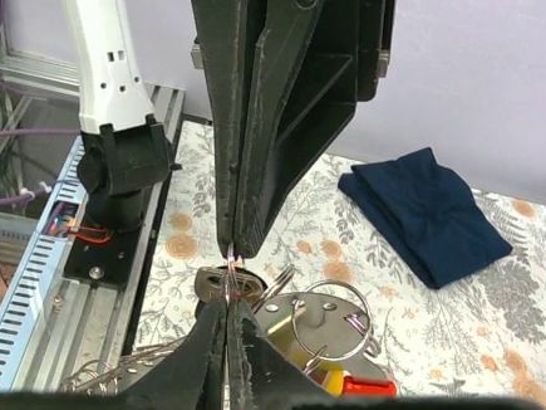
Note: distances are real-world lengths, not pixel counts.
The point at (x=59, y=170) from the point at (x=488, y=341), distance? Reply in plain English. The point at (x=59, y=170) and the point at (x=488, y=341) sit about 591 mm from each other.
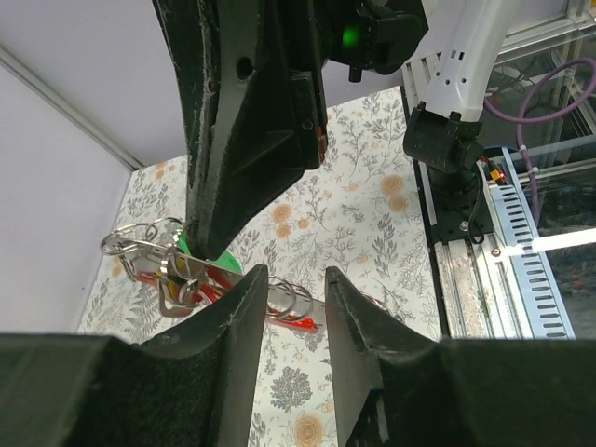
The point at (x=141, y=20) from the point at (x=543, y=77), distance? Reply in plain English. The point at (x=141, y=20) and the point at (x=543, y=77) sit about 724 mm from each other.
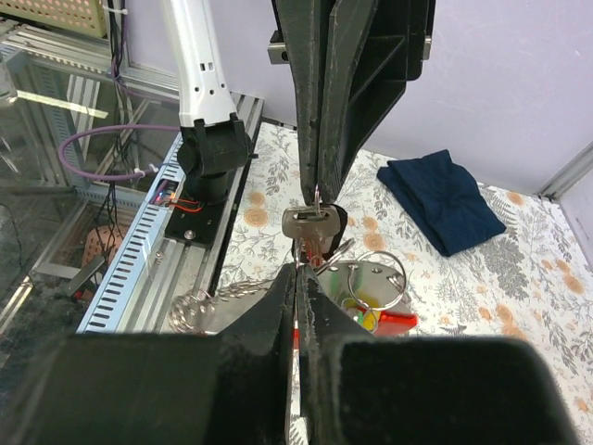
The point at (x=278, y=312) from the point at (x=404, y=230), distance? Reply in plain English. The point at (x=278, y=312) and the point at (x=404, y=230) sit about 587 mm from each other.
